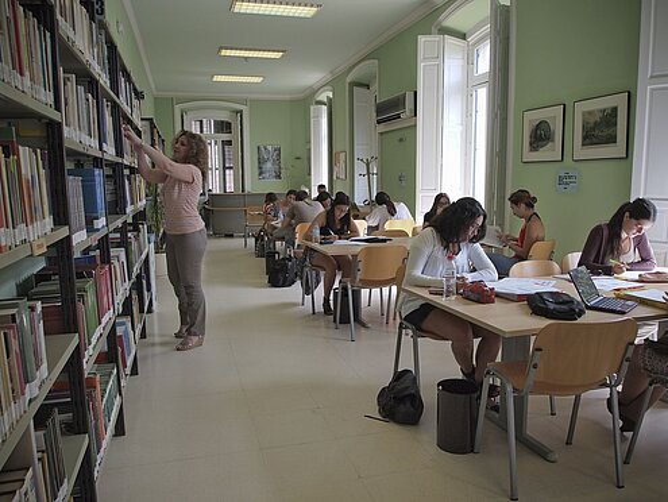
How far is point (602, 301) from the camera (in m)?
2.64
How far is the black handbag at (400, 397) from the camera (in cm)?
296.3
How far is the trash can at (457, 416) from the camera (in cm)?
262.9
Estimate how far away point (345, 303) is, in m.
4.93
